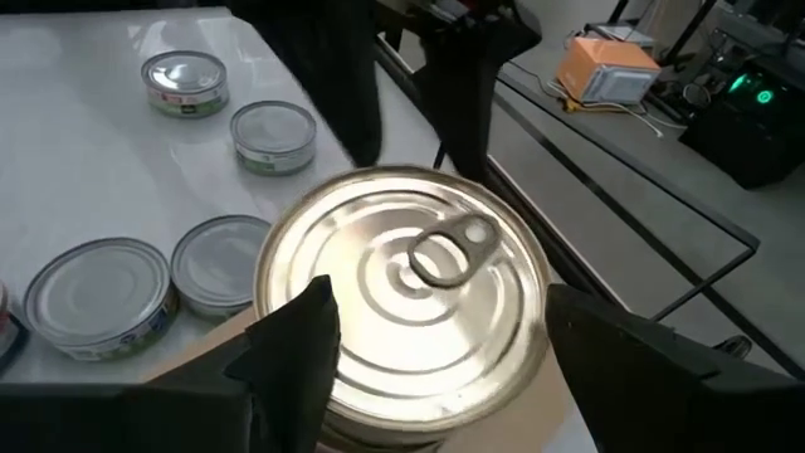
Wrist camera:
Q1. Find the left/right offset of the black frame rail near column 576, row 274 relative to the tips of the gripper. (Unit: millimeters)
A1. The lateral move that lines the hand up with the black frame rail near column 576, row 274 is 150 mm right.

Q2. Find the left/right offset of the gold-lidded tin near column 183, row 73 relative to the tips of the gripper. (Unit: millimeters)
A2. The lateral move that lines the hand up with the gold-lidded tin near column 183, row 73 is 250 mm left.

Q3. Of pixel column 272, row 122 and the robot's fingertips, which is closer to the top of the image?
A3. Pixel column 272, row 122 is closer to the top edge than the robot's fingertips.

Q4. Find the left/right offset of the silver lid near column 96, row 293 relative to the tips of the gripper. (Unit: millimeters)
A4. The lateral move that lines the hand up with the silver lid near column 96, row 293 is 218 mm left.

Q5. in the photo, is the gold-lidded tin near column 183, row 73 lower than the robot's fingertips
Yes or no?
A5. No.

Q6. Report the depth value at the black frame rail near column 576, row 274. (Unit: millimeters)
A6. In this image, the depth of the black frame rail near column 576, row 274 is roughly 386 mm.

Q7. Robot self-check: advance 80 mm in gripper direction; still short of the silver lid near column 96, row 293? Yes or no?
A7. Yes.

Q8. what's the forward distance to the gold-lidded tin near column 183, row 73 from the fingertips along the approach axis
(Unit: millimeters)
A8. The gold-lidded tin near column 183, row 73 lies ahead of the gripper tips, along the gripper axis, by 362 mm.

